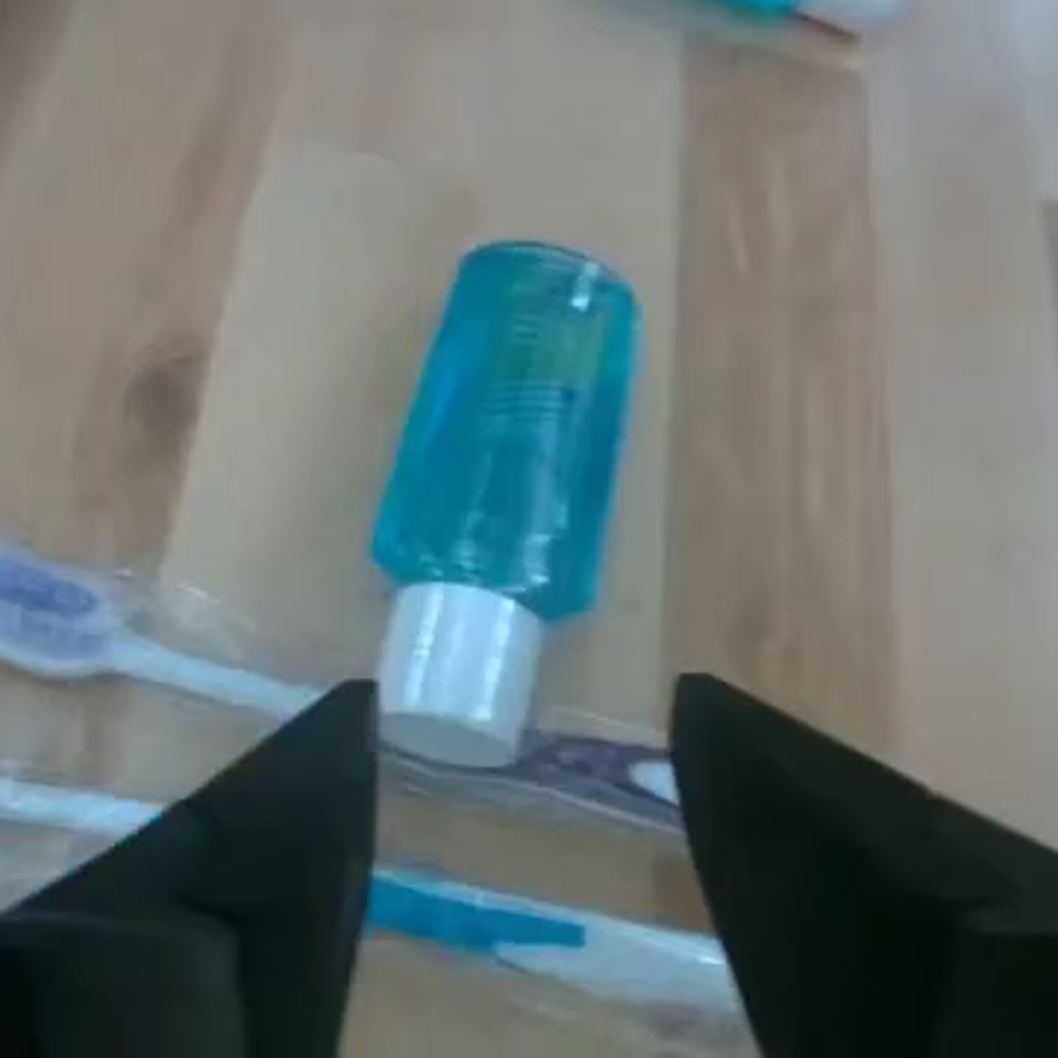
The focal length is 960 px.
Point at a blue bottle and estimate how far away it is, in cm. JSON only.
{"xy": [498, 495], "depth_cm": 14.5}
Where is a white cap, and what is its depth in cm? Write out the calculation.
Pixel: (459, 650)
Edge pixels: (442, 762), (471, 588)
Span in the image = sqrt((471 - 442)**2 + (762 - 588)**2) = 176 px
Real span ~ 2.7 cm
Depth = focal length * real span / span in the image = 960 * 2.7 / 176 = 14.7 cm
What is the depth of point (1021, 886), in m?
0.060
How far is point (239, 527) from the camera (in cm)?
16.3
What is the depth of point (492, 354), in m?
0.157
